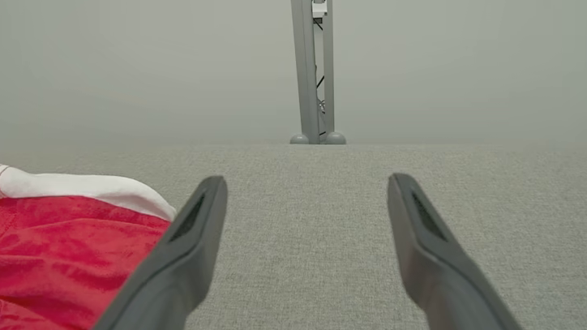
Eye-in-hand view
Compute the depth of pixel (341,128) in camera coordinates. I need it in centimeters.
79.9 cm
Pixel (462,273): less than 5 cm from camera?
no
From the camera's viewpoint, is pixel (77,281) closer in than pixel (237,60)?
yes
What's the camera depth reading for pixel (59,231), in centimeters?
27.4 cm
